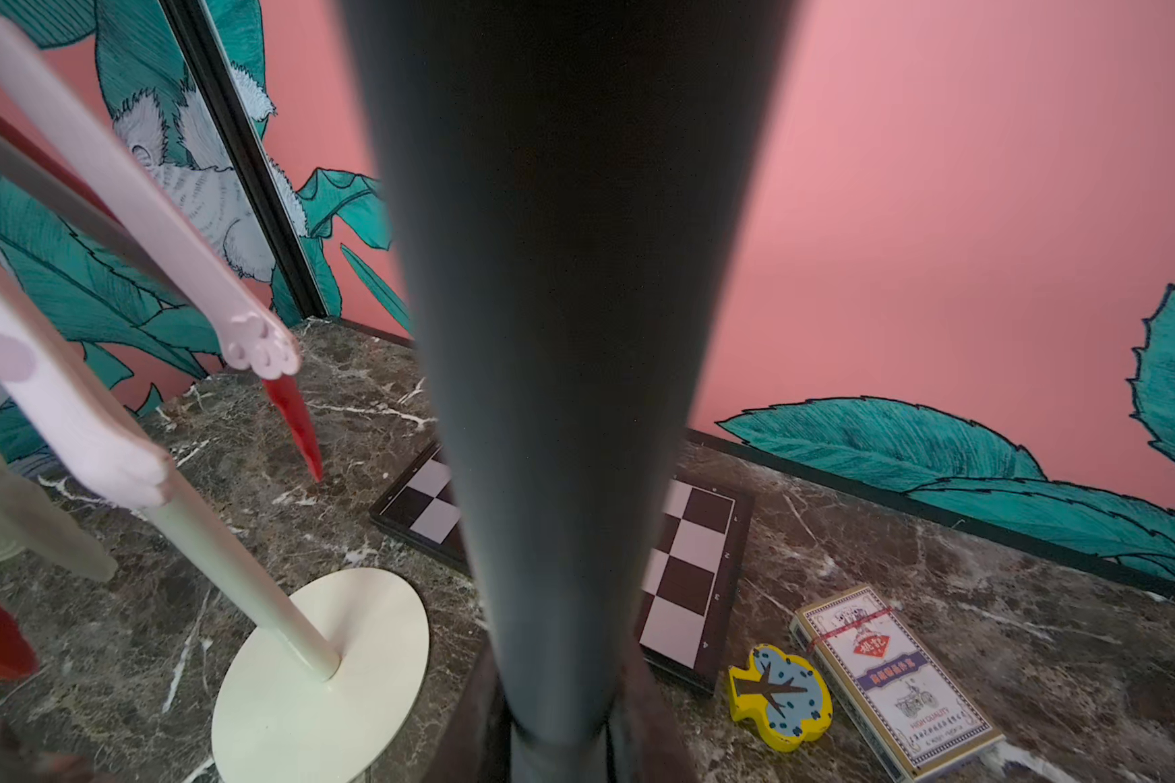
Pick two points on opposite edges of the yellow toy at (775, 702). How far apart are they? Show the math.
Physical size: about 4.9 cm
Opposite edges: (757, 728), (805, 660)
Size in the image = sqrt((805 - 757)^2 + (728 - 660)^2) = 83 px
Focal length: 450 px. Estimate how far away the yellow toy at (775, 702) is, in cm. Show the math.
Depth = focal length * physical size / size in the image = 450 * 4.9 / 83 = 26.6 cm
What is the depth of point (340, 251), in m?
0.654
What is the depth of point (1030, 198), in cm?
27.3
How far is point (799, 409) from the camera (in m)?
0.419
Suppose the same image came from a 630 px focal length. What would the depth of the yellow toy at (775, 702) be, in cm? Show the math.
Depth = focal length * physical size / size in the image = 630 * 4.9 / 83 = 37.2 cm
